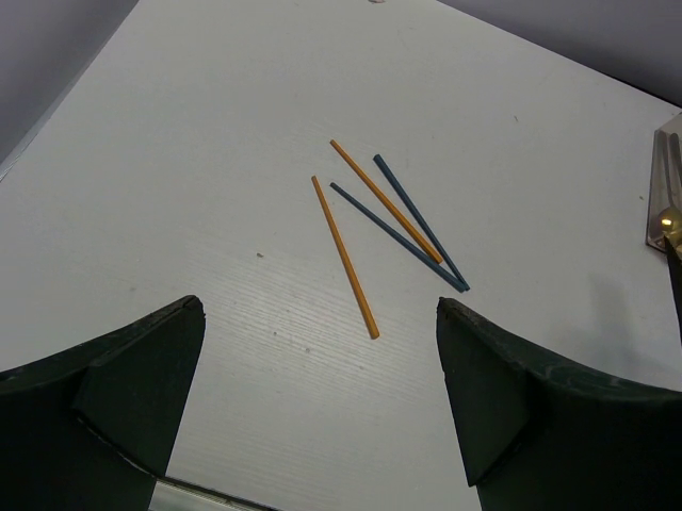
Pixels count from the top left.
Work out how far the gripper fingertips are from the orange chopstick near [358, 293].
approx. 10.9in
